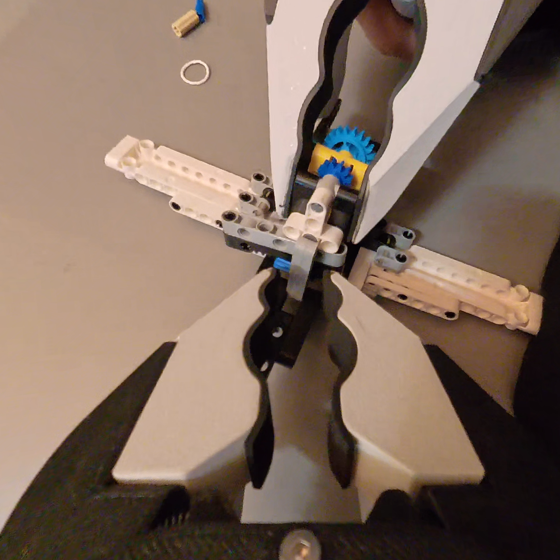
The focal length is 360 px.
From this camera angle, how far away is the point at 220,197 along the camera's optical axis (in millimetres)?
197

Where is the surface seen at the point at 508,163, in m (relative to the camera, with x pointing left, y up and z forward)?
(-0.136, 0.067, 0.208)

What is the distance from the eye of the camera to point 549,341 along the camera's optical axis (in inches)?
6.26

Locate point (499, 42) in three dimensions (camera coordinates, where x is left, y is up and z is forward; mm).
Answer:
(-68, 71, 111)

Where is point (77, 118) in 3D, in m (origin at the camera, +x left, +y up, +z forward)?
(0.113, 0.089, 0.222)

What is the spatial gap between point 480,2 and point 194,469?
0.15 metres

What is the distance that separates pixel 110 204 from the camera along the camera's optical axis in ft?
0.67

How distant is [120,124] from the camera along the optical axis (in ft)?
0.72

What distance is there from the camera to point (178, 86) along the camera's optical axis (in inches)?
9.01

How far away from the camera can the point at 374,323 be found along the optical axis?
100 mm

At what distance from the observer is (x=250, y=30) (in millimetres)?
242

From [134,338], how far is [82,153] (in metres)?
0.11

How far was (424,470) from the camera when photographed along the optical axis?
2.36 inches

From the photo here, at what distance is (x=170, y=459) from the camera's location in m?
0.07
